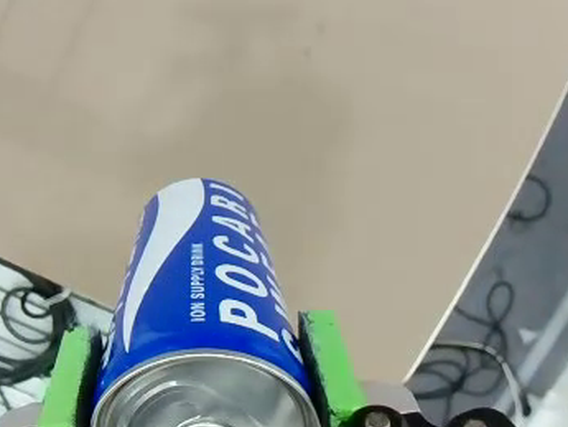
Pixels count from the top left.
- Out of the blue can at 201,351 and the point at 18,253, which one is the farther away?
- The point at 18,253.
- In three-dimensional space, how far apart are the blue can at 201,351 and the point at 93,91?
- 376mm.
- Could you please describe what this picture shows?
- A gripper with green-sided fingers holds a blue and white drink can over a plain beige surface, with dark cables visible off to the sides.
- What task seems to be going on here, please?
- Gripping and moving an item.
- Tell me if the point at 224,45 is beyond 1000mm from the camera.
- No.
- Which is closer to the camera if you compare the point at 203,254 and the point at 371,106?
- The point at 203,254.
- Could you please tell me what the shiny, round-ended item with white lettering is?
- A drink can.
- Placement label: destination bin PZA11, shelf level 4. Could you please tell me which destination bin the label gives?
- The label gives destination bin PZA11.
